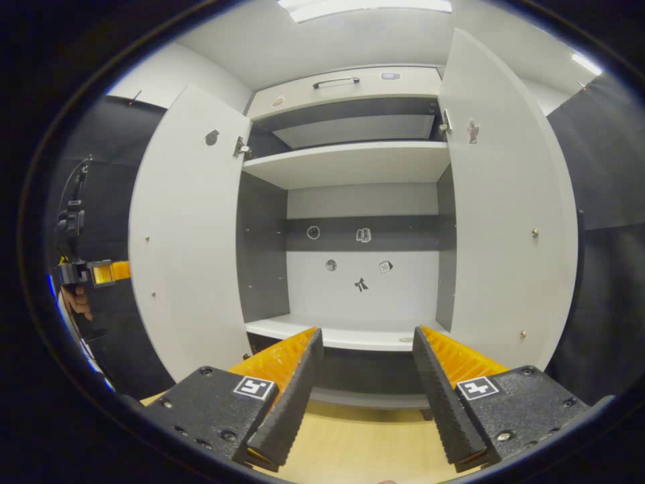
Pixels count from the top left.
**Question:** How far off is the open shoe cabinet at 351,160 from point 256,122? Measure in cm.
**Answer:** 30.9cm.

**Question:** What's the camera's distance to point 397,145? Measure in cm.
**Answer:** 35.4cm.

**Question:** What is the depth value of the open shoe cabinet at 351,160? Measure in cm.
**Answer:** 45.1cm.

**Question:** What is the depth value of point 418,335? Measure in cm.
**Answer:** 12.1cm.

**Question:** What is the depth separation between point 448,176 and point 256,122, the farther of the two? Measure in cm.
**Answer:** 8.7cm.

